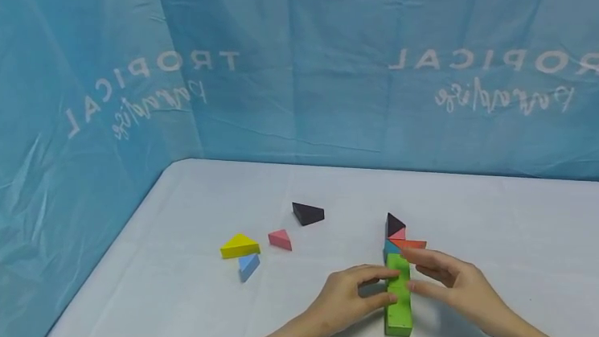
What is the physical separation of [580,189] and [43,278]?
85.0 cm

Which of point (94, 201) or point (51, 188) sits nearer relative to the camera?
point (51, 188)

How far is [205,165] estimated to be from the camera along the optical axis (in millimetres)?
800

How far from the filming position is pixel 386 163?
0.775m

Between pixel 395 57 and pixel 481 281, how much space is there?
16.13 inches

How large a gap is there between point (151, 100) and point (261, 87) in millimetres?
195

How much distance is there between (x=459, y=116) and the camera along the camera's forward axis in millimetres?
696

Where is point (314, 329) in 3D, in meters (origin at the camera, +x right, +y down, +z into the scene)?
(0.017, 0.206, 0.438)

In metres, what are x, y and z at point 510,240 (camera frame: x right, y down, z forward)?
(0.317, 0.120, 0.571)

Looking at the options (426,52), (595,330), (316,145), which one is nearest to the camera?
(595,330)

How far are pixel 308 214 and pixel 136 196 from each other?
12.28 inches

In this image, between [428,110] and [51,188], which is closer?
[51,188]

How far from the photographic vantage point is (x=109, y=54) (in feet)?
1.943

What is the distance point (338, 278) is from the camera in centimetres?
47.9

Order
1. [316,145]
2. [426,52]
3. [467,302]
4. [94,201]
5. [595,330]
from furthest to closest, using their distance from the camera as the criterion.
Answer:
[316,145] > [426,52] > [94,201] > [595,330] > [467,302]

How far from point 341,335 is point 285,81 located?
0.462m

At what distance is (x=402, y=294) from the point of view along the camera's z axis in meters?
0.496

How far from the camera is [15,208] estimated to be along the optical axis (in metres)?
0.416

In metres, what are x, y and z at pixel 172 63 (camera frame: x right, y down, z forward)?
(-0.215, -0.197, 0.676)

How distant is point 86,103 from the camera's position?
54.7 centimetres

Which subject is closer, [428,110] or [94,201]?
[94,201]

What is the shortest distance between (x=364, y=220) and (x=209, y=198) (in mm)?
281

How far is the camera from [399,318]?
469 mm
